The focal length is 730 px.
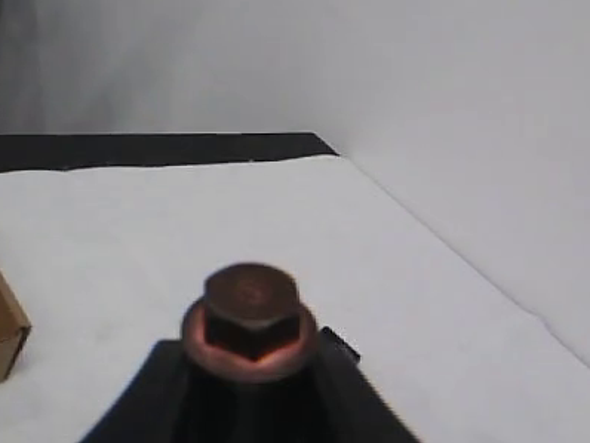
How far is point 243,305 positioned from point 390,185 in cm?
72.0

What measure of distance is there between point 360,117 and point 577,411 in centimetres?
36.9

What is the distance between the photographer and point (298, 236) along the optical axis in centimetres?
66.4

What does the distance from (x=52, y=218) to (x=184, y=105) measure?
1.694ft

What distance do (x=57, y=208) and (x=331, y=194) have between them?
320 millimetres

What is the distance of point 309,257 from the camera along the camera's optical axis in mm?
642

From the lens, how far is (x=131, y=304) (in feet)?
1.584

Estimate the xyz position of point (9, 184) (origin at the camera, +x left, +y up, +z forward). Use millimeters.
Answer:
(211, 27, 529)

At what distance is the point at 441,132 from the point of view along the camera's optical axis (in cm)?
76.5

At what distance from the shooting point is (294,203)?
71.5cm

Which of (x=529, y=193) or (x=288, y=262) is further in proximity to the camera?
(x=529, y=193)

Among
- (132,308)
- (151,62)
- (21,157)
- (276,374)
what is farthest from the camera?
(151,62)

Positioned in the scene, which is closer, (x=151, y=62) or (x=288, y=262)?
(x=288, y=262)

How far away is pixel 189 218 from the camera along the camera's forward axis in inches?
23.78

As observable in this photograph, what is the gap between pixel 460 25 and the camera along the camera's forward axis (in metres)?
0.728

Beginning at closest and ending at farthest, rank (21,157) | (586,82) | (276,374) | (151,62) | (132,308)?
(276,374), (132,308), (21,157), (586,82), (151,62)

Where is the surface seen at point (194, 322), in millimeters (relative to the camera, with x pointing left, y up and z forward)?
(15, -15, 109)

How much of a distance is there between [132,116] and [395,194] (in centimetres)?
46.9

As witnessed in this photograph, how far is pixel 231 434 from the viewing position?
4.24 inches

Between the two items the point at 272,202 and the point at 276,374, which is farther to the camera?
the point at 272,202

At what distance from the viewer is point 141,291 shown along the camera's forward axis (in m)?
0.499

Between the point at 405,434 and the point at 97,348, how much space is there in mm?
373

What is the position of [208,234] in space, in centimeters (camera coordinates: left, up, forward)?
(7.1, -1.1, 59.7)
